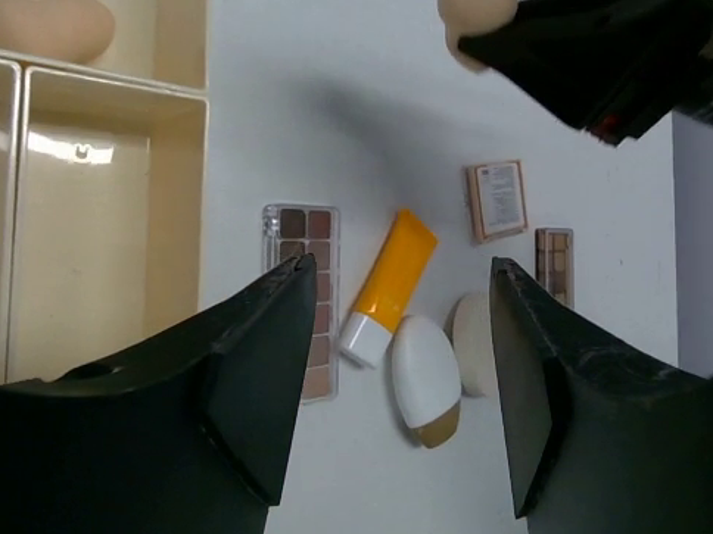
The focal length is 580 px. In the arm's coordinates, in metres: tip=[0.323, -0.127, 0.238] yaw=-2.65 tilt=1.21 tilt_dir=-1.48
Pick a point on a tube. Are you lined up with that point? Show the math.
Tube: pixel (379, 311)
Where the gripper would land if lowered straight down: (113, 276)
Gap right in the image ≈ 0.169 m
Gap up in the image ≈ -0.020 m
Image right, in the arm's axes = (cos(yaw), sin(yaw)) = (cos(-2.65), sin(-2.65)) = (-0.882, -0.472)
Image up, in the arm's axes = (-sin(yaw), cos(yaw)) = (0.472, -0.882)
Move = gap right × image right + gap up × image up = 0.169 × (-0.882, -0.472) + (-0.020) × (0.472, -0.882) = (-0.158, -0.062) m
New position = tip + move = (0.323, -0.127) + (-0.158, -0.062) = (0.165, -0.189) m
Length of the move = √((-0.158)² + (-0.062)²) = 0.170 m
Lined up (within 0.02 m)? 0.170 ≥ 0.02, so no
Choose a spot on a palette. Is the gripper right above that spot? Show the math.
Palette: pixel (296, 230)
Where the gripper would land if lowered straight down: (113, 276)
Gap right in the image ≈ 0.109 m
Gap up in the image ≈ 0.032 m
Image right, in the arm's axes = (cos(yaw), sin(yaw)) = (cos(-2.65), sin(-2.65)) = (-0.882, -0.472)
Image up, in the arm's axes = (-sin(yaw), cos(yaw)) = (0.472, -0.882)
Move = gap right × image right + gap up × image up = 0.109 × (-0.882, -0.472) + 0.032 × (0.472, -0.882) = (-0.081, -0.080) m
New position = tip + move = (0.323, -0.127) + (-0.081, -0.080) = (0.242, -0.207) m
Length of the move = √((-0.081)² + (-0.080)²) = 0.114 m
Lined up (within 0.02 m)? 0.114 ≥ 0.02, so no
